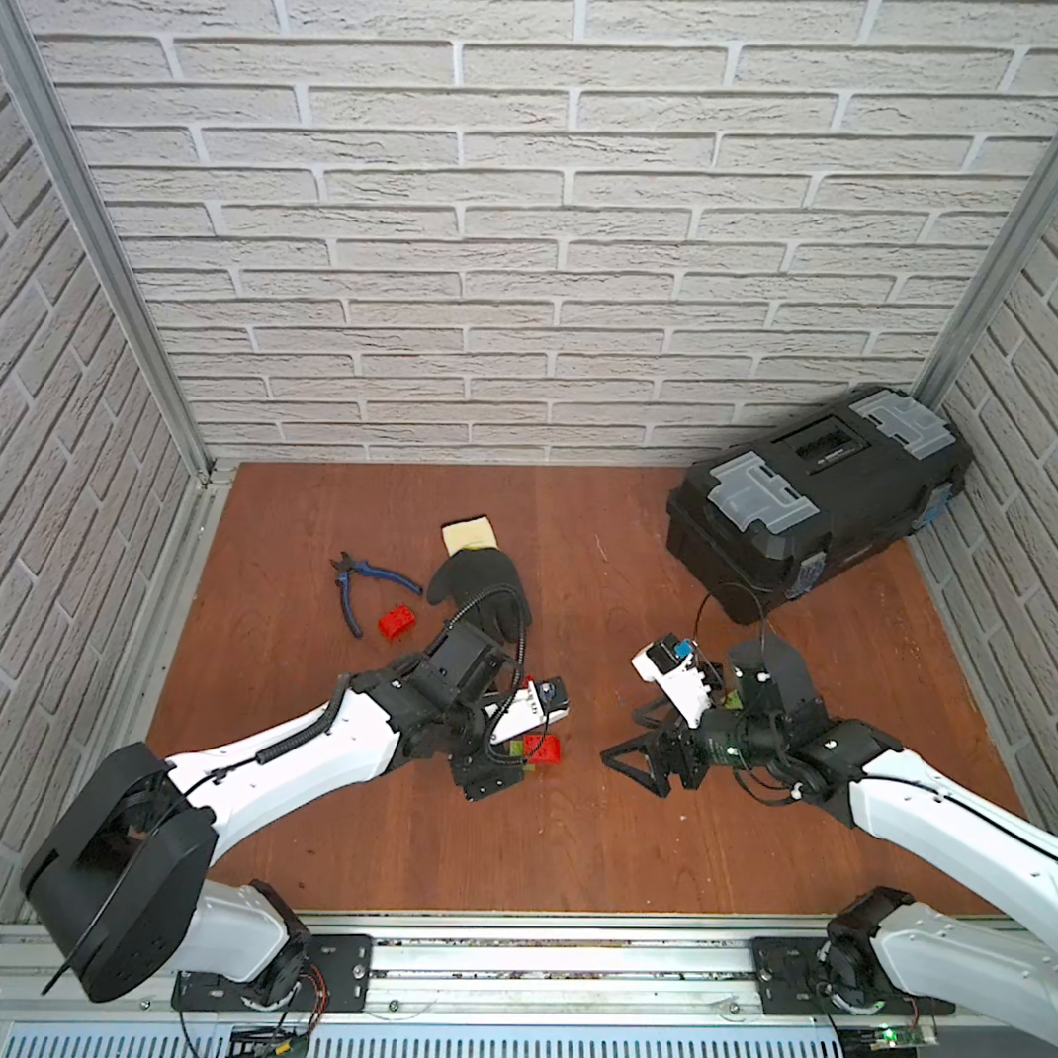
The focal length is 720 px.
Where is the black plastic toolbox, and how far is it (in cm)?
(763, 520), 92.5 cm
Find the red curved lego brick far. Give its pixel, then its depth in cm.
(399, 620), 101.4 cm
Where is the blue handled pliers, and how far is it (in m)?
(346, 568), 1.075 m
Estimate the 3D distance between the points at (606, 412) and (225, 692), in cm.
72.1
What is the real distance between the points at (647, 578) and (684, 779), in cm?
41.9
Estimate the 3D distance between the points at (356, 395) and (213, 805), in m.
0.814
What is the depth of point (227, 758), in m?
0.489
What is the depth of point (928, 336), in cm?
108.3
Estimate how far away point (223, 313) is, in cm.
104.8
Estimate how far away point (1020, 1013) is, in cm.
51.7
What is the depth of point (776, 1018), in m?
0.730
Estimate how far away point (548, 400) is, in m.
1.173
